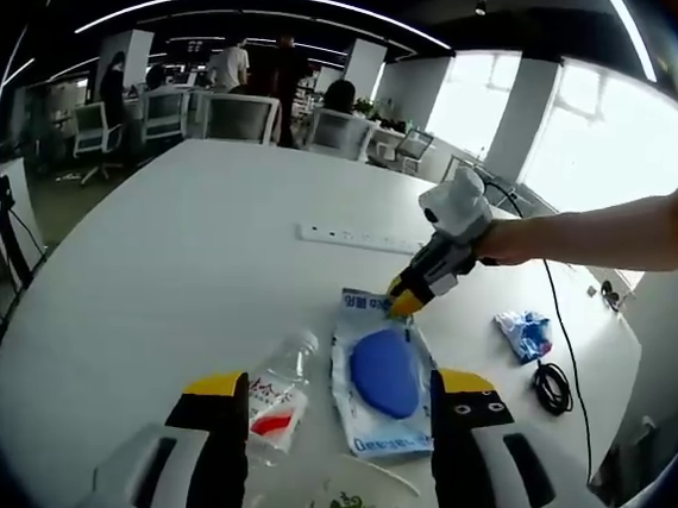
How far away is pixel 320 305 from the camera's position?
31.3cm

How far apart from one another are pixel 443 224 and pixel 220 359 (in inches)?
11.20

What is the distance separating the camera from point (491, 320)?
1.243ft

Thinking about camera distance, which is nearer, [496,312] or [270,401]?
[270,401]

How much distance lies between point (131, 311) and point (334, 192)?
528 mm

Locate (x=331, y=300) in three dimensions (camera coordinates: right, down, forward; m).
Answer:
(-0.010, 0.061, 0.326)

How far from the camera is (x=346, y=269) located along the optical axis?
38.8cm

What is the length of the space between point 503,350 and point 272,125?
1.680 metres

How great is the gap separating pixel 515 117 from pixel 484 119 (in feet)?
2.032

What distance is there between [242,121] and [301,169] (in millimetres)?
896

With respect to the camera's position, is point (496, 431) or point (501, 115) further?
point (501, 115)

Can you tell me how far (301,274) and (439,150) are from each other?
3762 mm

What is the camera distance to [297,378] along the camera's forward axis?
0.585 ft

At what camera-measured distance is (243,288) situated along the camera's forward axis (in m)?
0.299

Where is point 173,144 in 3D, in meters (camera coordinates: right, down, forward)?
(-1.701, -1.142, 1.994)

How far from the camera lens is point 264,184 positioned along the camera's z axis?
565 millimetres

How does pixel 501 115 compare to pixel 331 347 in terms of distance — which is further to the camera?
pixel 501 115

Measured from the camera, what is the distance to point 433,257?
31.0 centimetres

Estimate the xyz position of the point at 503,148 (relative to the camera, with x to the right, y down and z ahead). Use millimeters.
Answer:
(1982, -1301, 2366)

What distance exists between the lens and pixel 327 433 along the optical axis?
0.605 feet

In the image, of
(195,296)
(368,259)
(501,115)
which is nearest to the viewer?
(195,296)

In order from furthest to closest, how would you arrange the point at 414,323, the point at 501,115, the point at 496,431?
the point at 501,115, the point at 414,323, the point at 496,431

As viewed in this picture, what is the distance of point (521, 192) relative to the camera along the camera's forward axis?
2154 millimetres
